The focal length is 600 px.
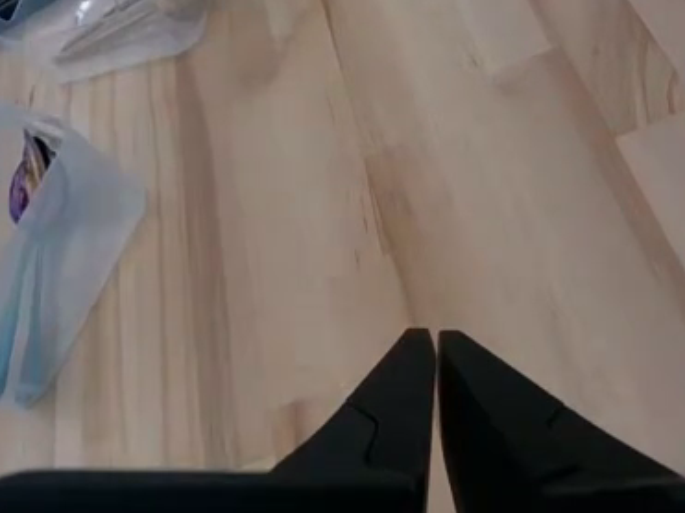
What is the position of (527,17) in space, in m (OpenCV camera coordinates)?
(0.120, -0.155, 0.379)

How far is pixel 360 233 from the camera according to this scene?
367mm

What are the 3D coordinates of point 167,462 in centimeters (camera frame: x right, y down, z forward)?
(-10.3, 12.2, 36.1)

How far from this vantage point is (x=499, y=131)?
0.353 meters

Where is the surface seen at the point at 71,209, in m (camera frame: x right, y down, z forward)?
(-0.214, -0.037, 0.491)

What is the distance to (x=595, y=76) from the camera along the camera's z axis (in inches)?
13.39

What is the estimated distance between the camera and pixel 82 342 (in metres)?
0.432

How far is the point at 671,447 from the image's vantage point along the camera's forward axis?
250 millimetres

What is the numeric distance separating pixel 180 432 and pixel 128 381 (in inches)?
2.33

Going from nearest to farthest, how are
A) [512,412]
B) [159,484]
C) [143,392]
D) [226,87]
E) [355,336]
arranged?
1. [159,484]
2. [512,412]
3. [355,336]
4. [143,392]
5. [226,87]

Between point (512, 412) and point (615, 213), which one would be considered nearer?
point (512, 412)

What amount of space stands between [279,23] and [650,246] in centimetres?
33.6

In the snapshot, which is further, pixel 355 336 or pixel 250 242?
pixel 250 242

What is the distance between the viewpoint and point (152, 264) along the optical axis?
0.433 m

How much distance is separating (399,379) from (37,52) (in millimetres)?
666

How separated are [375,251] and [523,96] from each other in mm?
130

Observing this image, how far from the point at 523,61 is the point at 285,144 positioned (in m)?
0.169

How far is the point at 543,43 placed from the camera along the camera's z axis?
366 mm

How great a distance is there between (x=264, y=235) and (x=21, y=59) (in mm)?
408

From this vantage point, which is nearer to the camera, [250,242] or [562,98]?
[562,98]

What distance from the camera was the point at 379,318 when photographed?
1.109 ft

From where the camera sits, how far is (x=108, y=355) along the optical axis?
41.6 cm

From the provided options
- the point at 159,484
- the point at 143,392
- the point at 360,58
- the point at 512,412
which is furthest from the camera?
the point at 360,58
